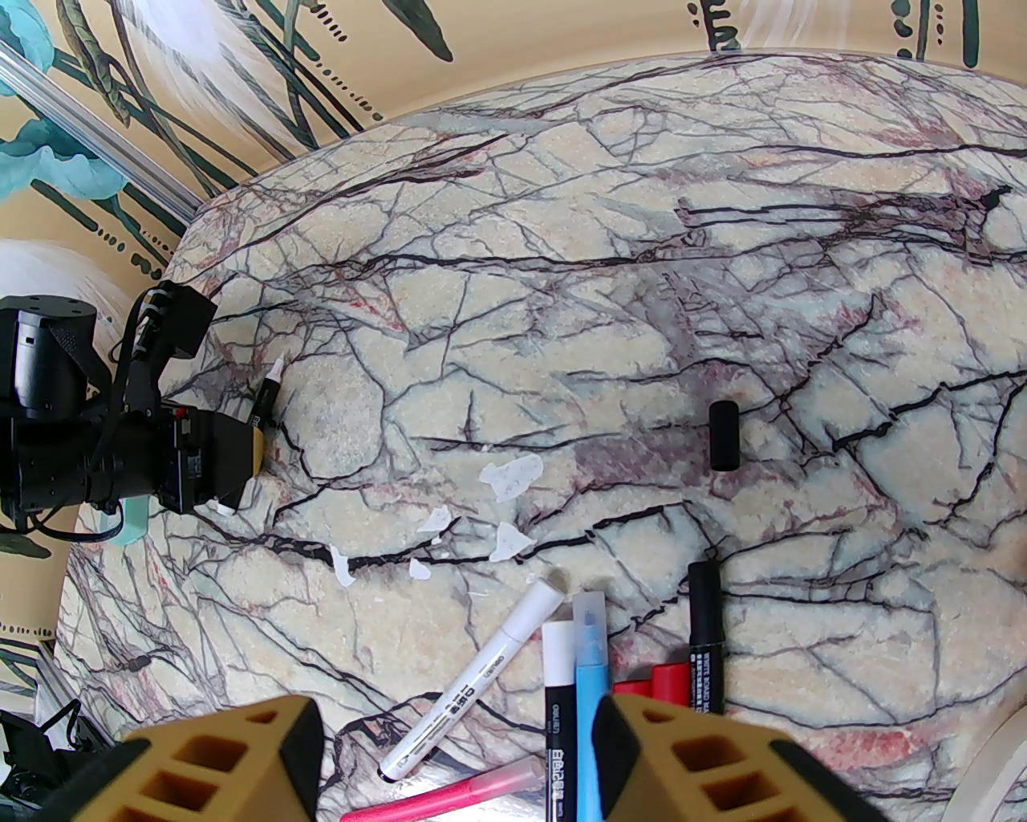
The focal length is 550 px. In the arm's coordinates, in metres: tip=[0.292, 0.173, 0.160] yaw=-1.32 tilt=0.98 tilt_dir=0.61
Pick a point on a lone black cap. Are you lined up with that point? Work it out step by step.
Lone black cap: at (724, 434)
Where the gripper would land if lowered vertically: (634, 648)
Offset right in the image ≈ 0.054 m
Offset up in the image ≈ 0.093 m
Image right, in the arm's axes = (cos(yaw), sin(yaw)) = (cos(-1.32), sin(-1.32)) = (0.248, -0.969)
Image up, in the arm's axes = (-sin(yaw), cos(yaw)) = (0.969, 0.248)
Move = offset right × image right + offset up × image up = 0.054 × (0.248, -0.969) + 0.093 × (0.969, 0.248) = (0.104, -0.029) m
Target = tip + move = (0.292, 0.173) + (0.104, -0.029) = (0.396, 0.144) m
Distance to move = √(0.104² + (-0.029)²) = 0.108 m
Lined up (within 0.02 m)? 0.108 ≥ 0.02, so no
